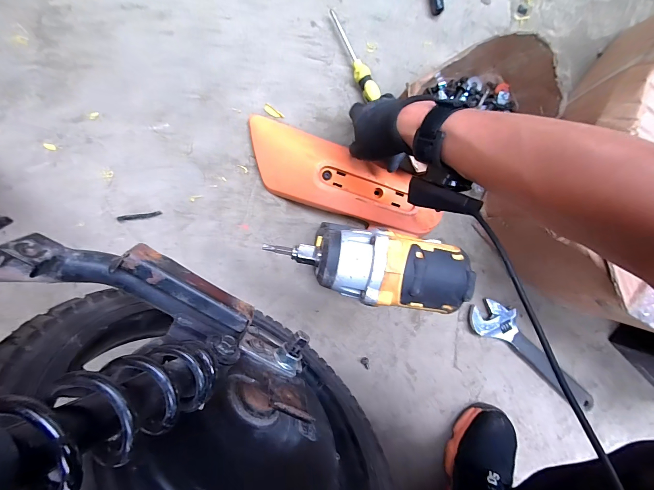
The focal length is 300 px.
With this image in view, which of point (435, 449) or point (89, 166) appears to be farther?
point (435, 449)

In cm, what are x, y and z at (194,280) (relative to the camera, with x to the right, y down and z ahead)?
(-10.3, 2.8, 23.2)

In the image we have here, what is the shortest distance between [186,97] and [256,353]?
1.313ft

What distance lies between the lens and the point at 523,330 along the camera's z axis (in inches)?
21.13

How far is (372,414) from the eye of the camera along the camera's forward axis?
498 millimetres

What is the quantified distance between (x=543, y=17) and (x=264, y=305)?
68.2 cm

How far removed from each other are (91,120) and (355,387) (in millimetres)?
579

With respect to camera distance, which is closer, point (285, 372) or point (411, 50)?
point (285, 372)

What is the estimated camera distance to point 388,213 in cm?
45.1

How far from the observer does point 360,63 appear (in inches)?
18.13

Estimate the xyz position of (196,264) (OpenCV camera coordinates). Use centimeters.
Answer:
(-19.9, 3.0, 45.4)

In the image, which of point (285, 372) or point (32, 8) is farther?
point (32, 8)

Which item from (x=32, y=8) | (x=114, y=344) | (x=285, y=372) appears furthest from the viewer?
(x=32, y=8)

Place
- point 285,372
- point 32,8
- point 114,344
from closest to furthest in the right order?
point 285,372 < point 114,344 < point 32,8

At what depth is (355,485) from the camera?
1.050 ft

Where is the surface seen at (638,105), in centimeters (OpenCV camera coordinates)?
(33.3, -14.9, 31.8)

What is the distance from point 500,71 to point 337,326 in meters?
0.503

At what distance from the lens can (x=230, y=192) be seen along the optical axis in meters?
0.463

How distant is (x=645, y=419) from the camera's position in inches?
21.83

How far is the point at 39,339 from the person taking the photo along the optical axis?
217 mm

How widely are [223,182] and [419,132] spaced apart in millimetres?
307

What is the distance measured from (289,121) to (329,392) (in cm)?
40.4

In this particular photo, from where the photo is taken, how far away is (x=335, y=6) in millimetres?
466
